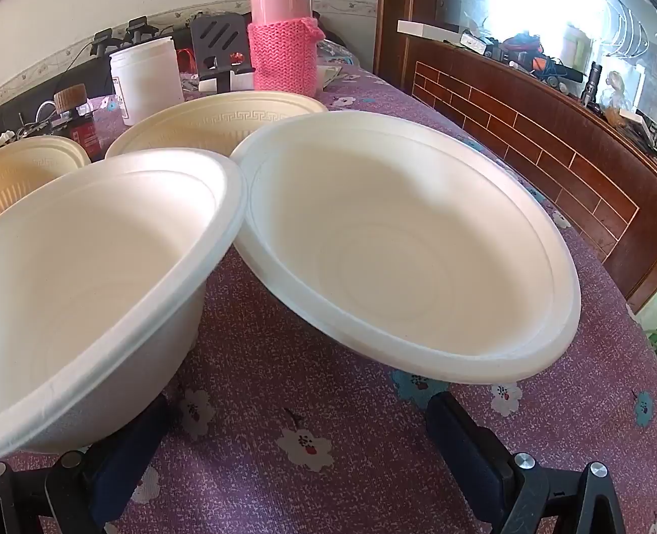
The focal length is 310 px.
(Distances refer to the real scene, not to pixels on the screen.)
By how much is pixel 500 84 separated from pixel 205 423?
996mm

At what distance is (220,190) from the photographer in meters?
0.071

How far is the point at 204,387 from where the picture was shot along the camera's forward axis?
0.096m

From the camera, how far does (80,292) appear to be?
9.7 cm

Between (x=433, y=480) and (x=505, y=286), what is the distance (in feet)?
0.274

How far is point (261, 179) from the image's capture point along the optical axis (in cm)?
9.7

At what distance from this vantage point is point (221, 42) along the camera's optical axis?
23.8 centimetres

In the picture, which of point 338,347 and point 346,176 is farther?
point 346,176

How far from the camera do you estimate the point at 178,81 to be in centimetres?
29.8

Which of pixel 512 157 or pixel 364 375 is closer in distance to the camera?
pixel 364 375

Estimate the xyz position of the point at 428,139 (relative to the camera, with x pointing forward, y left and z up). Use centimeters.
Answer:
(14.3, -5.1, 6.5)

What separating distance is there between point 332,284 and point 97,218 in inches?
3.83

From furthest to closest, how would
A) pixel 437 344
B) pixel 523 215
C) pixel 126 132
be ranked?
pixel 126 132
pixel 523 215
pixel 437 344

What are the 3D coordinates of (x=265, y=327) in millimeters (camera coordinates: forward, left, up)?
(116, 24, -23)

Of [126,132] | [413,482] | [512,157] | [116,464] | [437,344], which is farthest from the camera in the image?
[512,157]

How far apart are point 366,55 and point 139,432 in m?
1.878

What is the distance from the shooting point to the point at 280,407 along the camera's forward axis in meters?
0.094

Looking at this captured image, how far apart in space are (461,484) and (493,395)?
0.044 metres

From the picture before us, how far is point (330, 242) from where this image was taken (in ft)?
0.413

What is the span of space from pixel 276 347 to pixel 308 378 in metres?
0.017

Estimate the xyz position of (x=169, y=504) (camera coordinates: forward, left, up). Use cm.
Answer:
(6.5, 4.8, -7.2)

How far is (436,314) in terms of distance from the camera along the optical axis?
4.56 inches
